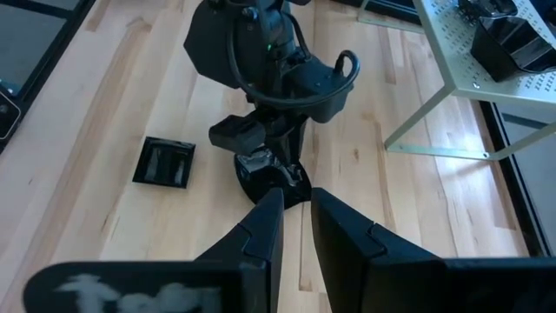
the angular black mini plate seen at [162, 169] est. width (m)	0.061
